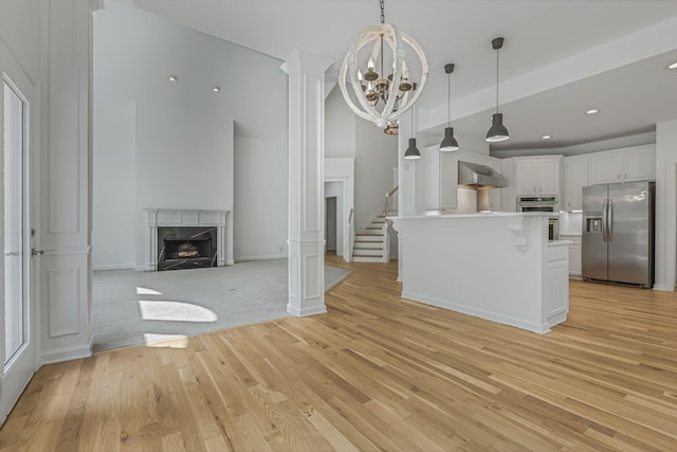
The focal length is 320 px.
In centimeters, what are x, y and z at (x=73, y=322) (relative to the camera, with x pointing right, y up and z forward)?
(-207, -75, 246)

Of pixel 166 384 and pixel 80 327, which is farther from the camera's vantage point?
pixel 80 327

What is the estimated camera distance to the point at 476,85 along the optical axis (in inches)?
180

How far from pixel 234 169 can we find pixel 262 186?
0.90 meters

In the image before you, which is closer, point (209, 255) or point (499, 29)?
point (499, 29)

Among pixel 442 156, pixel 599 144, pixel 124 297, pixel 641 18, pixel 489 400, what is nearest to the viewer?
pixel 489 400

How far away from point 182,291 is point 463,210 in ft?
17.1

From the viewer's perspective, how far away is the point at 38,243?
2293 mm

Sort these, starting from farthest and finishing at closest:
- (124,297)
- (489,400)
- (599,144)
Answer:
(599,144) → (124,297) → (489,400)

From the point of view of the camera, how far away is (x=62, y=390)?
2006mm

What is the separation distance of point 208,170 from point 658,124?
8.90 meters

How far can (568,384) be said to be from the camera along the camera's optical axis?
209 cm

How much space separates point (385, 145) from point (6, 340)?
968cm

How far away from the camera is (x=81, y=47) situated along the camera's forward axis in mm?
2525

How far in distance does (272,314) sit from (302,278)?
21.5 inches

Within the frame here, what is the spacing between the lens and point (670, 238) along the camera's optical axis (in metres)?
5.12

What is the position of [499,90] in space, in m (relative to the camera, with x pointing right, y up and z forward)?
(2.31, 1.94, 4.51)

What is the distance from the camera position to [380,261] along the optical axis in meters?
8.72

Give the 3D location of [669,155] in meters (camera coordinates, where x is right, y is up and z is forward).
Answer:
(5.38, 1.15, 5.13)

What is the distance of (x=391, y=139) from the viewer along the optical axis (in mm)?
10469

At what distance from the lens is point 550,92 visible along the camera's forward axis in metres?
4.05

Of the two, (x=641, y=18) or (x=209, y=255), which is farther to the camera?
(x=209, y=255)

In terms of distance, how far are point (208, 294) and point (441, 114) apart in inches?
185
